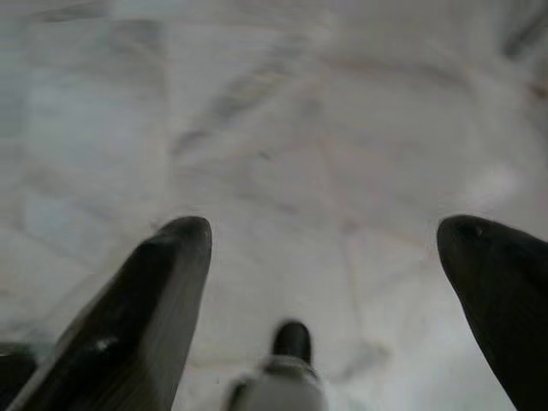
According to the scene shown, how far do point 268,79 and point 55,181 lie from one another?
556mm

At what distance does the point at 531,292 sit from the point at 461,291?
0.088 ft

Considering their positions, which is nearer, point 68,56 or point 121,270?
point 121,270

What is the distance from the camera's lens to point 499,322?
0.242ft

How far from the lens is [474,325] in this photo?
0.084m

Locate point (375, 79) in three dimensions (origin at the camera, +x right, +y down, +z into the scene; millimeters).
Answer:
(242, -288, 833)

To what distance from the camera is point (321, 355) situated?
2.016 ft

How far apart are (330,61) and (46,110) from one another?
700 mm

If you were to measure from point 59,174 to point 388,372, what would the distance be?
0.818 meters

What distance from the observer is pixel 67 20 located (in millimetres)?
894

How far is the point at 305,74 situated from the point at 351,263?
18.04 inches

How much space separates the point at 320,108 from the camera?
0.812 meters

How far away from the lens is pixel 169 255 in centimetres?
6.9

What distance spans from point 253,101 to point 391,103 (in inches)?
12.98

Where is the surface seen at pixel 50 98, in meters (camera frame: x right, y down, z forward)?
(-0.550, -0.247, 0.849)

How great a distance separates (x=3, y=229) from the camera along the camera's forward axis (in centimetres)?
80.6

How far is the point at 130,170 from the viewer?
799 mm

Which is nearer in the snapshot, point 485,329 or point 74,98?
point 485,329

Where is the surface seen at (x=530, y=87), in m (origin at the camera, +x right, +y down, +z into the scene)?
(0.609, -0.265, 0.829)

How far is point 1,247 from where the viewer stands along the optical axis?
80.0 cm
